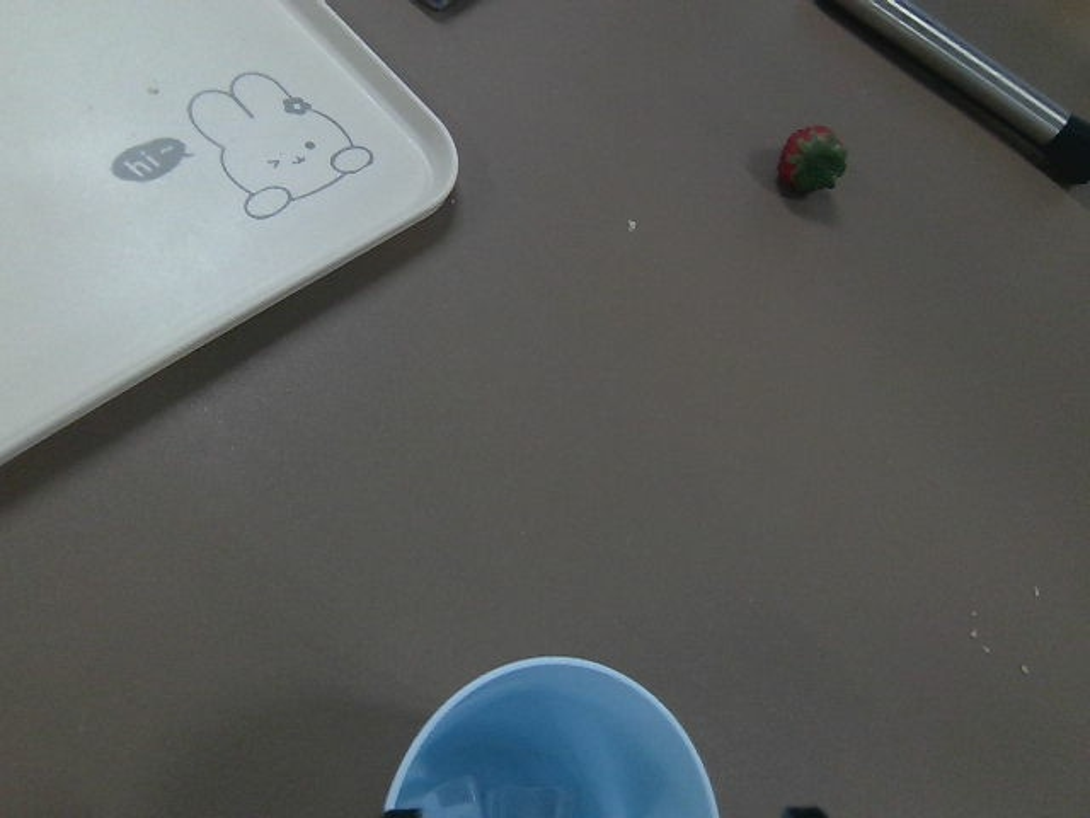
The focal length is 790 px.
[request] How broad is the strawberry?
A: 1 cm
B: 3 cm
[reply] B
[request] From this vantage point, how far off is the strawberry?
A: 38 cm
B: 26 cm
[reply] A
